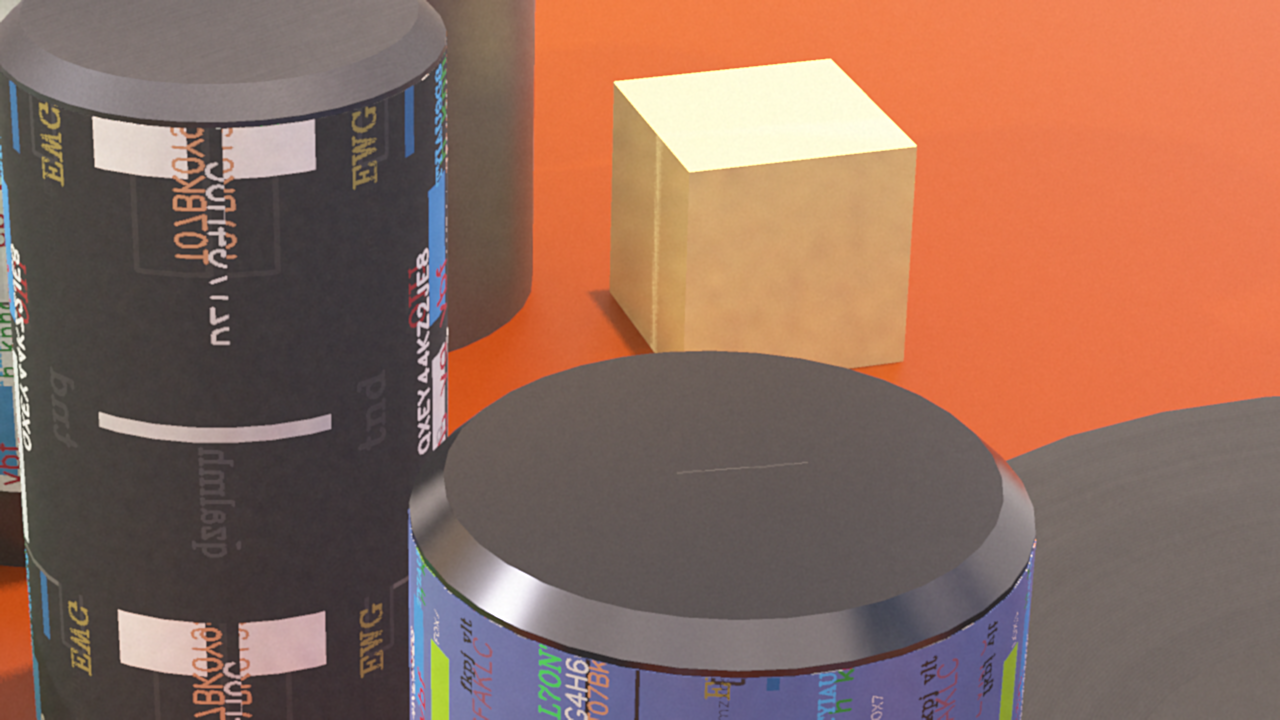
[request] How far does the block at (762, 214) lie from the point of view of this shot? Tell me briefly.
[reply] About 26.0 inches from the camera.
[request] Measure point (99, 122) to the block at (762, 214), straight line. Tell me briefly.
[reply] Roughly 7.9 inches in a straight line.
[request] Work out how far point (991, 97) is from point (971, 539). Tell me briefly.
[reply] Just about 16.5 inches.
